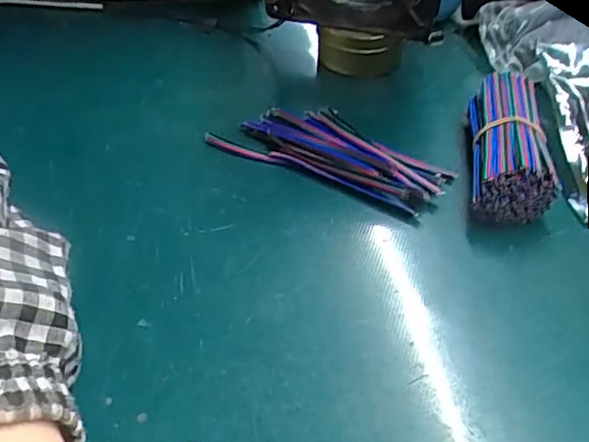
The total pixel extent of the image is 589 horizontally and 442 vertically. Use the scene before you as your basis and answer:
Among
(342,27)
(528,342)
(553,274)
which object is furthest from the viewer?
(342,27)

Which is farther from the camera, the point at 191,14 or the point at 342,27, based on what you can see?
the point at 191,14

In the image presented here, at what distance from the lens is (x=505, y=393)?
24.0cm

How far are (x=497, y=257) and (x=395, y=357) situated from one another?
0.270 feet

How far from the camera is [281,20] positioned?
0.414m

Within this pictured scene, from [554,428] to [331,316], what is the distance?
0.337ft

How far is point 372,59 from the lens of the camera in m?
0.404

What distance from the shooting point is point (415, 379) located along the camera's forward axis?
0.245 metres

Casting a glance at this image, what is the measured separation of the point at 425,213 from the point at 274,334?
11.3 centimetres

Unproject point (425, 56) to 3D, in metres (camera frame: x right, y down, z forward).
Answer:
(0.098, -0.124, 0.430)

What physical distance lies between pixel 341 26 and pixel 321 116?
78 mm

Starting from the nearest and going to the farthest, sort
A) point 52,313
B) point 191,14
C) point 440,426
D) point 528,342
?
point 52,313, point 440,426, point 528,342, point 191,14

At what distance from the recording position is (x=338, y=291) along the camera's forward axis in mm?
280

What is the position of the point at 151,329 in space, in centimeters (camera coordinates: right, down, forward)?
(-6.6, 5.0, 26.5)

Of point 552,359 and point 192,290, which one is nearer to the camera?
point 552,359

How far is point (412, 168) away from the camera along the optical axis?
324 millimetres

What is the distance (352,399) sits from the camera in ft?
0.783

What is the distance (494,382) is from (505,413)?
0.014 m

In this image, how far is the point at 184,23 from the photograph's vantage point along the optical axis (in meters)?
0.478

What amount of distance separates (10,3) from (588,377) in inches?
20.06

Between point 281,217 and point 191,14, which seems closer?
point 281,217

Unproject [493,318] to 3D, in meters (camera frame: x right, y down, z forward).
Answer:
(0.093, 0.045, 0.267)

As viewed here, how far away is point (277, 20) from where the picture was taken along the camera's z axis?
1.368 feet
